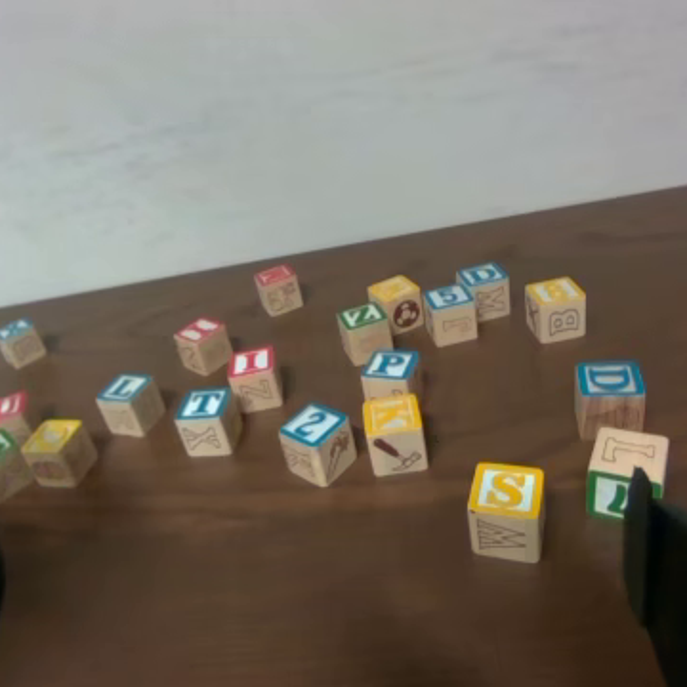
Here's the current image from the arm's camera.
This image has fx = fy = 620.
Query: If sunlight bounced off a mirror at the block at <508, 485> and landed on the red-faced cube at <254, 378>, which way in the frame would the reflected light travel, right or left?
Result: Left.
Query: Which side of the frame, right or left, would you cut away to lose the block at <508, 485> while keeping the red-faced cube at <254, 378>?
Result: Right.
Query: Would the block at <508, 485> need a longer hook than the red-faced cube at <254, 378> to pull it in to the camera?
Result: No.
